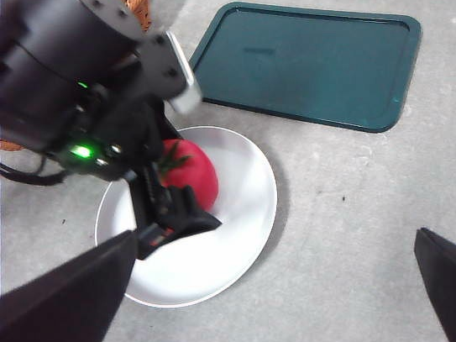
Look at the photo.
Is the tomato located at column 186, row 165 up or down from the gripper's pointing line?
down

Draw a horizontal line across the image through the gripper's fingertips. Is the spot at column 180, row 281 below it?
yes

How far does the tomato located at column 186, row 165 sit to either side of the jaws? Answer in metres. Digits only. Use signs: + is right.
-0.08

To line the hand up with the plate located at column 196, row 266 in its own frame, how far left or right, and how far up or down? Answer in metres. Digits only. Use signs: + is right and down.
-0.07, 0.16

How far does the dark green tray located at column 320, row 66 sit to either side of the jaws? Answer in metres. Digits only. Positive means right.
0.05

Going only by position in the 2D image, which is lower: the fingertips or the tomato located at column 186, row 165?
the fingertips

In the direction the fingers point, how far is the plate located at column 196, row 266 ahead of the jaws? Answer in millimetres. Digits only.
187

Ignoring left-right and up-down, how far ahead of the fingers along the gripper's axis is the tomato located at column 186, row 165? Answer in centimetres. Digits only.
19

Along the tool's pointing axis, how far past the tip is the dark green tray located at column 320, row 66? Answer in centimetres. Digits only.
35

